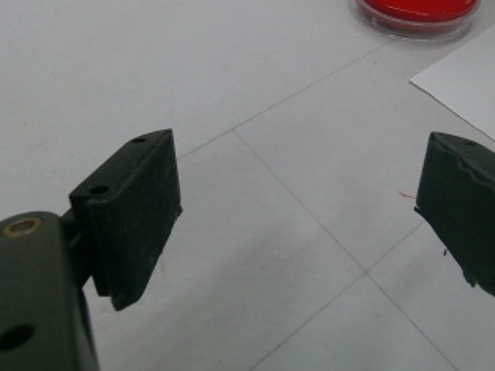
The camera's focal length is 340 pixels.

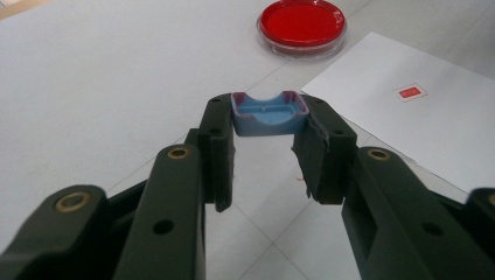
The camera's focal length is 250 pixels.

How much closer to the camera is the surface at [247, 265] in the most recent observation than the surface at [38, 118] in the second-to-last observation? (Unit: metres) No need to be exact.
0.06 m
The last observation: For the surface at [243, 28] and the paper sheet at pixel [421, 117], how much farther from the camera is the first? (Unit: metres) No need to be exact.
~0.08 m
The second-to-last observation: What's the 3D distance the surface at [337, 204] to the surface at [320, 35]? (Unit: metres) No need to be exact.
~0.12 m
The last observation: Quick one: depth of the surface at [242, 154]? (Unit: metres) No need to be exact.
~0.17 m
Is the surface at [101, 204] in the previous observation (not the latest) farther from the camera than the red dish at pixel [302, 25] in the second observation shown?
no
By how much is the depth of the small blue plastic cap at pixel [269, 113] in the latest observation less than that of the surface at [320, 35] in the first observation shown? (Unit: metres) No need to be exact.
0.13 m
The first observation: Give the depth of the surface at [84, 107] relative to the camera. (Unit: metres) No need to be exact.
~0.19 m
